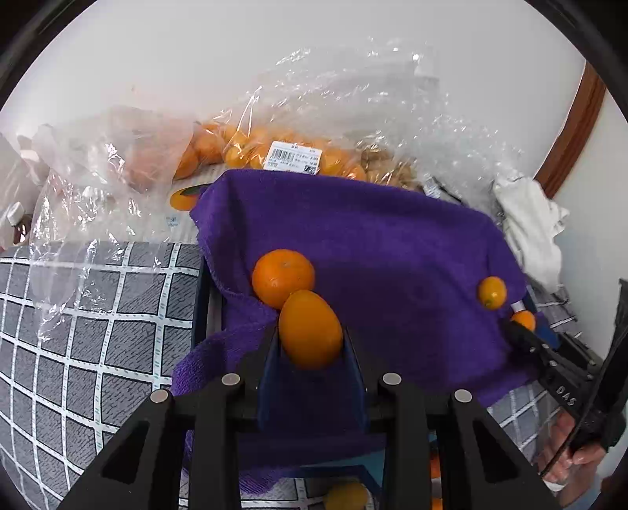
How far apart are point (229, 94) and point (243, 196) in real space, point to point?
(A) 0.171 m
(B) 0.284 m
(A) 0.171 m

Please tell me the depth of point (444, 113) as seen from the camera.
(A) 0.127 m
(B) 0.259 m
(B) 0.259 m

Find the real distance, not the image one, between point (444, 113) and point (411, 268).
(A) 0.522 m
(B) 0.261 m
(B) 0.261 m

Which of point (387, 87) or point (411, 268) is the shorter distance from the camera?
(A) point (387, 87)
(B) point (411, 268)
(B) point (411, 268)

